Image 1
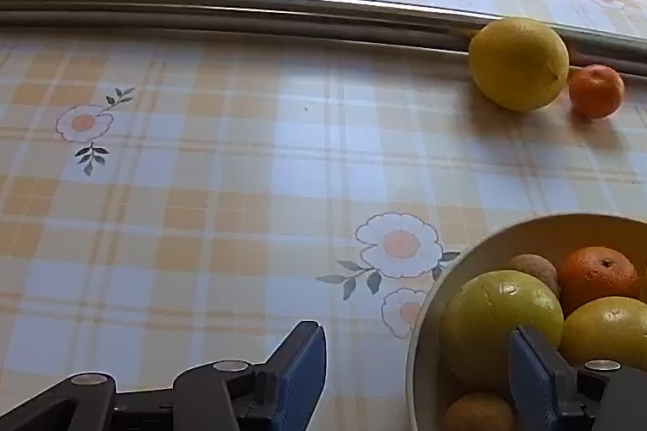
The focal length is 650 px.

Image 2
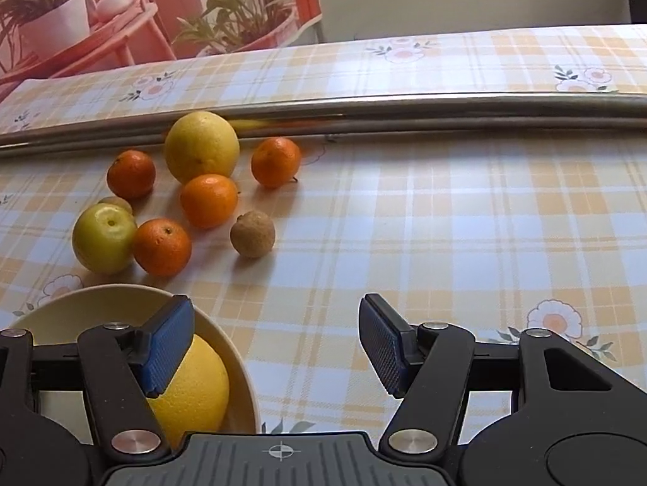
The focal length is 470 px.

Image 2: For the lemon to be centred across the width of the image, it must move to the right.
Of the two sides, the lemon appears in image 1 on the right.
